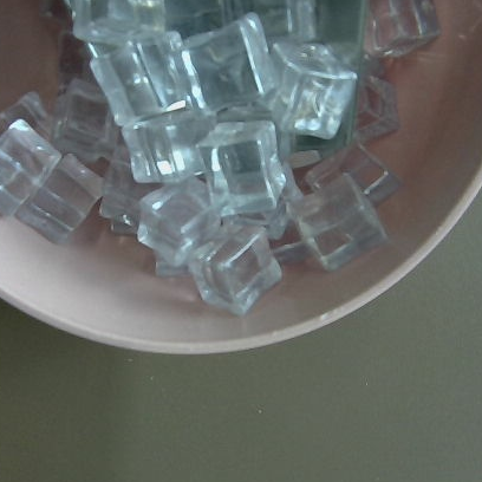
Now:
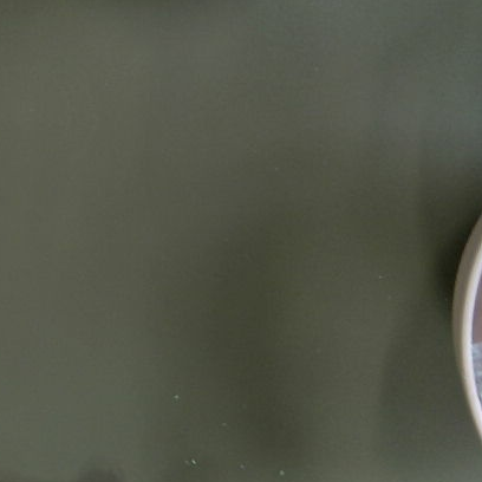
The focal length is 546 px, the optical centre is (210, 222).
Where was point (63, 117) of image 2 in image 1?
out of view
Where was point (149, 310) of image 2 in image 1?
out of view
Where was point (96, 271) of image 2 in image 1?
out of view
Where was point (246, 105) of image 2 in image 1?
out of view
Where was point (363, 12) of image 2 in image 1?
out of view
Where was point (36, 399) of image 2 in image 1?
out of view
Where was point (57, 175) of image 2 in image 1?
out of view
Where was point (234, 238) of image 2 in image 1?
out of view
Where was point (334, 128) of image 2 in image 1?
out of view
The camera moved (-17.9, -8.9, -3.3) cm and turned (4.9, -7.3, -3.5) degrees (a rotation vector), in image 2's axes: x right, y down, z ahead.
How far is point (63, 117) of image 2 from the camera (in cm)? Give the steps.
In image 1: out of view, so can't triangulate
Estimated depth: about 32.6 cm
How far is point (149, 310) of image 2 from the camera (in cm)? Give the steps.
In image 1: out of view, so can't triangulate
Estimated depth: about 32.5 cm
